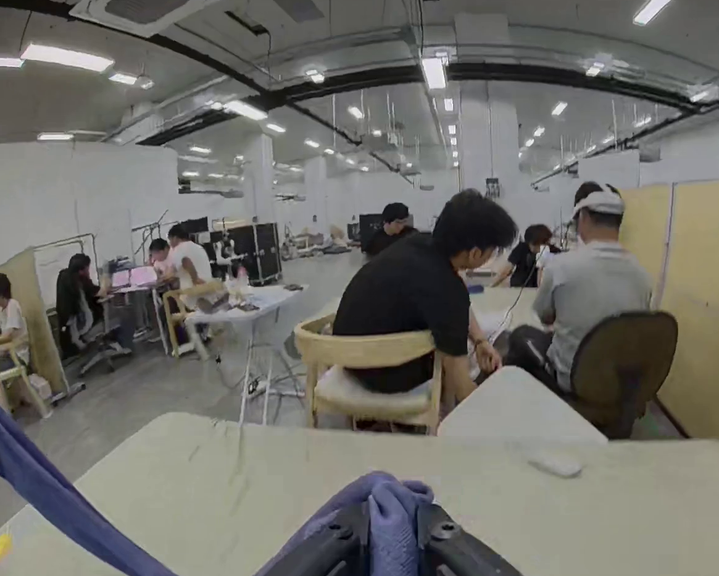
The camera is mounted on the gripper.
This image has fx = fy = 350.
1. What distance is there between the spot at pixel (357,68) and the spot at pixel (449,138) in m?
About 2.55 meters.
2. Tell me how far it is between the spot at pixel (102,255) and the spot at pixel (564,546). In m, please.
About 5.20 meters.
3. depth from camera for the spot at pixel (564,546)
In m, please.
About 0.44 meters.
4. distance from camera to the spot at pixel (449,138) in m?
About 7.10 meters.
